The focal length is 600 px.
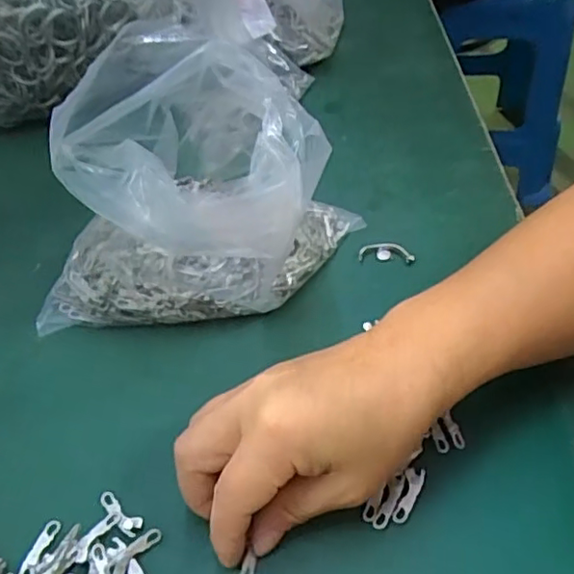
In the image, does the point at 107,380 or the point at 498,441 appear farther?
the point at 107,380

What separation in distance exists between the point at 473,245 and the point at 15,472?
0.305 metres

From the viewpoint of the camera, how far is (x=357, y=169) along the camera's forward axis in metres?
0.457

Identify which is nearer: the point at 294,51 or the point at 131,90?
the point at 131,90

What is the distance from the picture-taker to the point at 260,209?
30.2 centimetres

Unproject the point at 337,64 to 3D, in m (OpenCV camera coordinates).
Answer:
(0.047, -0.206, 0.558)

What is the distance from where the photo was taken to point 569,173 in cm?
140.5

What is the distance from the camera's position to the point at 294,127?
341 mm

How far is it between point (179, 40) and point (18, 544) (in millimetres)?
281

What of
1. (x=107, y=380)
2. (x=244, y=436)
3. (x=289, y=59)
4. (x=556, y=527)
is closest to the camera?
(x=244, y=436)

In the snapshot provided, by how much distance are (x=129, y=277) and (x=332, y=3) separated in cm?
38.2

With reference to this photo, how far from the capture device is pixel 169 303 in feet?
1.187

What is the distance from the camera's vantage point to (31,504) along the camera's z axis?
30.3 centimetres

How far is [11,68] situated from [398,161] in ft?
1.003

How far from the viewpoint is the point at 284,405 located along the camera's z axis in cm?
24.5

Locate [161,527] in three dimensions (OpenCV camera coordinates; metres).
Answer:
(-0.060, 0.115, 0.290)

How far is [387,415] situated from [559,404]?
0.125 m

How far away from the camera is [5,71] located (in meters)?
0.467

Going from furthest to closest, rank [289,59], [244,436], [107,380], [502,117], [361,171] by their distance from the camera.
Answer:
1. [502,117]
2. [289,59]
3. [361,171]
4. [107,380]
5. [244,436]

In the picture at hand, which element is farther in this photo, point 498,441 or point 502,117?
point 502,117

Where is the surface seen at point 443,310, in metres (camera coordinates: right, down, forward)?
(0.071, 0.011, 0.275)

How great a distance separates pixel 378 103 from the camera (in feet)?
1.750

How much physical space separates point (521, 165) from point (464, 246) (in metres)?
1.059
